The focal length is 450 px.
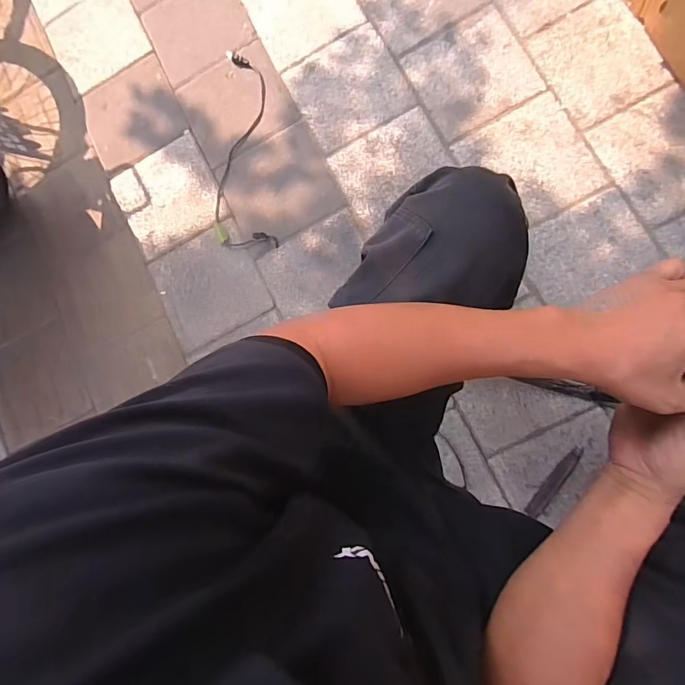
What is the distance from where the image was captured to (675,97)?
2.805ft

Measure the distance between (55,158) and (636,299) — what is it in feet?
4.297

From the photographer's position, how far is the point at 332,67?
3.351ft

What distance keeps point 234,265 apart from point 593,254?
2.513 feet

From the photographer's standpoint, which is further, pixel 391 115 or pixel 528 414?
pixel 391 115

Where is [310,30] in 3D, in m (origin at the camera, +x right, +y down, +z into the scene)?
(-0.075, -0.738, 1.041)

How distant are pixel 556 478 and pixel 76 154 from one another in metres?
1.333

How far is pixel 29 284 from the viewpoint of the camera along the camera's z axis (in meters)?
1.144

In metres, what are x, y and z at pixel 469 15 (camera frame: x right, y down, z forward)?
(0.282, -0.725, 0.963)

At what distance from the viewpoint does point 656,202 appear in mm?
854

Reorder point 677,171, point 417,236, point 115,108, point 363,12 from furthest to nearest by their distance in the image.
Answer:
point 115,108 → point 363,12 → point 677,171 → point 417,236

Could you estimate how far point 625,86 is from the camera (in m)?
0.880

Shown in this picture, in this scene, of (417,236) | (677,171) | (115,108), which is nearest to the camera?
(417,236)

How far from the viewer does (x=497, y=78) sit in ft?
3.076

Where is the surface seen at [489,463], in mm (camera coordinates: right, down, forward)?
(294, 241, 884)

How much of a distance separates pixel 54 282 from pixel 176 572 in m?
1.180

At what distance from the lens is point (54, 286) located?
3.682 ft

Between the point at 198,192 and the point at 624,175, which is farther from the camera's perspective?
the point at 198,192

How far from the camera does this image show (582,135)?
0.899 m

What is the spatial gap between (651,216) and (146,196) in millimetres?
1113

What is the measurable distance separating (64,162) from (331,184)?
69.0 cm

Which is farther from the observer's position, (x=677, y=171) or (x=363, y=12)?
(x=363, y=12)

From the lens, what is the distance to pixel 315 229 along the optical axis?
1004 mm
